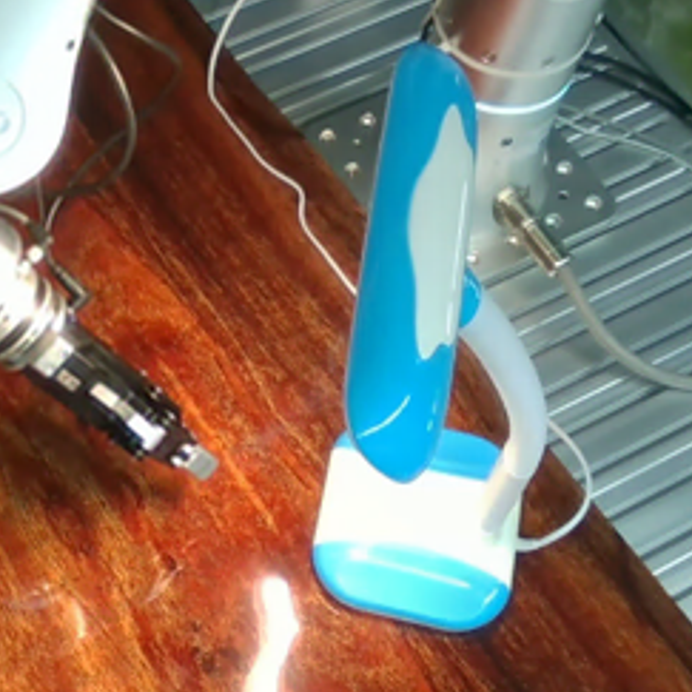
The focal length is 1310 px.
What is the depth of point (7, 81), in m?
0.672
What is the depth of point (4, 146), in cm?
68.9
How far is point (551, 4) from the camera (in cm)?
97.1
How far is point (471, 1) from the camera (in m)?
1.009
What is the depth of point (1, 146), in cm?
68.8
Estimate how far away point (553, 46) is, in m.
1.012
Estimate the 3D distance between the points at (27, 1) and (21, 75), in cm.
3.7
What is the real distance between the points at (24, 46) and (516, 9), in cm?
47.5
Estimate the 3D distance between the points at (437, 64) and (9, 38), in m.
0.535
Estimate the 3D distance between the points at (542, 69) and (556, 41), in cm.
3.0
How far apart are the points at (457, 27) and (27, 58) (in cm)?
49.2
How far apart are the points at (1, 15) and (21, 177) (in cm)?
8.7
